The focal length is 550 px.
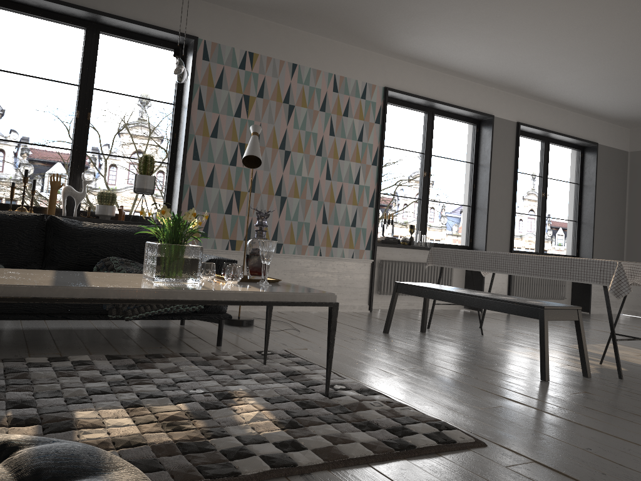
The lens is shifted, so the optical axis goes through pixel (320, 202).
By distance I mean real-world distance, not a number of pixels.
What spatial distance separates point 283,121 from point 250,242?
2999 millimetres

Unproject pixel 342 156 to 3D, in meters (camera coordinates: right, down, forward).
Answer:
(0.24, -0.51, 6.20)

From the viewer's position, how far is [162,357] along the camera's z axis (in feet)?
10.4

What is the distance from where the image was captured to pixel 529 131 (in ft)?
26.4

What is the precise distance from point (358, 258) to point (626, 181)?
17.6 ft

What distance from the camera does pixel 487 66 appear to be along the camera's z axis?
6.63 metres

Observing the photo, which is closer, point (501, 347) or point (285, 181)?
point (501, 347)

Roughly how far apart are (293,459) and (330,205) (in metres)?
4.35

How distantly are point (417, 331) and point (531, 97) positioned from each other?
4.24 m

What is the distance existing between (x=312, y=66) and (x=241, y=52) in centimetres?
83

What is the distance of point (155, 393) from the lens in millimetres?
2454

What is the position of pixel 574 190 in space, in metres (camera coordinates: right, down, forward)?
(4.04, -0.20, 8.80)

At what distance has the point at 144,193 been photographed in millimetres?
5112

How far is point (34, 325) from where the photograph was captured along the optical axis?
3.91m

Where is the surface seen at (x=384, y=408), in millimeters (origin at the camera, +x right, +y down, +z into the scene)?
(286, 928, 2496)

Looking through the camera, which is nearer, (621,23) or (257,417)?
(257,417)

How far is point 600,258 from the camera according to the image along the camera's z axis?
8.60 meters

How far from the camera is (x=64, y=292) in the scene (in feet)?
6.73

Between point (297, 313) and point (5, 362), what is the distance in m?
3.25

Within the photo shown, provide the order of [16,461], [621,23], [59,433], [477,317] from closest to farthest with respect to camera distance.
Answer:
1. [16,461]
2. [59,433]
3. [621,23]
4. [477,317]

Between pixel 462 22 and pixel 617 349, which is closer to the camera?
pixel 617 349

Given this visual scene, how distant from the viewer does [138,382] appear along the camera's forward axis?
8.56 feet

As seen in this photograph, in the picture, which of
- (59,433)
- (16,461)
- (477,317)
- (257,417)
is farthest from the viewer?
(477,317)
